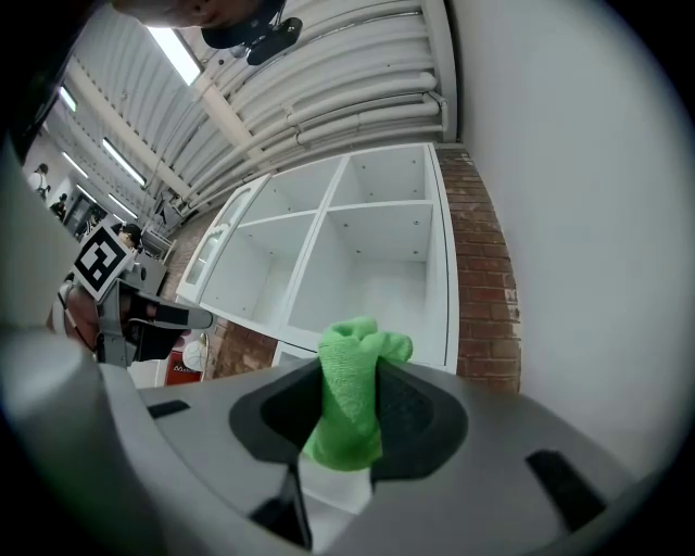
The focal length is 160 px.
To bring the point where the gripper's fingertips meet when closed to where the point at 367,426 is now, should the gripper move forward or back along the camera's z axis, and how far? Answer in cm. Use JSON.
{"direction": "back", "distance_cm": 2.7}

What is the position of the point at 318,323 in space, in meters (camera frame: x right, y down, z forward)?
(-0.076, 0.112, 0.390)

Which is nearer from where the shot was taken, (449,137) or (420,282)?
(420,282)

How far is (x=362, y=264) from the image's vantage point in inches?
22.89

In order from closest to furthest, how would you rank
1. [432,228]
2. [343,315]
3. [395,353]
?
[395,353]
[432,228]
[343,315]

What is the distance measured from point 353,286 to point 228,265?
1.578ft

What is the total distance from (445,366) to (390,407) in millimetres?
164

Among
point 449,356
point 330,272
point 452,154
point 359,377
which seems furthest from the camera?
point 452,154

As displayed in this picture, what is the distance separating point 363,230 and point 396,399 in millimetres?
420

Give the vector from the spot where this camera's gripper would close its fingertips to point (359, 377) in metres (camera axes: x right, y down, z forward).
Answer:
(0.013, 0.006, -0.018)

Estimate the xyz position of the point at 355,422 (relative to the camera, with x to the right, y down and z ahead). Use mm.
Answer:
(3, 86, 79)

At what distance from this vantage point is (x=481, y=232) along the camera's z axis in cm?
55.4

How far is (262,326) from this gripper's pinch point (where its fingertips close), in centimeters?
27.7

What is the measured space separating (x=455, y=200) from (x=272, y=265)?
3.073 ft

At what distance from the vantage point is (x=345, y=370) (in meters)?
0.089

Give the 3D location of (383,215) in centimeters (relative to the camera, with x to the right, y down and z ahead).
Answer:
(8.2, -14.9, 37.8)

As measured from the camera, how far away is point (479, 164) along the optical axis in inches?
26.31

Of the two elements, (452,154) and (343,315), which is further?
(452,154)

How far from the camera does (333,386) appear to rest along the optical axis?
0.283ft

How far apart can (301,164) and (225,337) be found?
1475mm

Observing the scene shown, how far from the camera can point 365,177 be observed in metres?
0.595

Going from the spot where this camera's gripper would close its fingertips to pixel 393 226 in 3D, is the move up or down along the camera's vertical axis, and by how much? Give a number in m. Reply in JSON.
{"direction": "up", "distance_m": 0.183}

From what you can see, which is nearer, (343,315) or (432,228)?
(432,228)

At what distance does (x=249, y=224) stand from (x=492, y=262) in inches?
35.64

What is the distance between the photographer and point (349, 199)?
1.724ft

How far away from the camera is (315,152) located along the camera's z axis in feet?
3.730

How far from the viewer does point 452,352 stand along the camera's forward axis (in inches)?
7.63
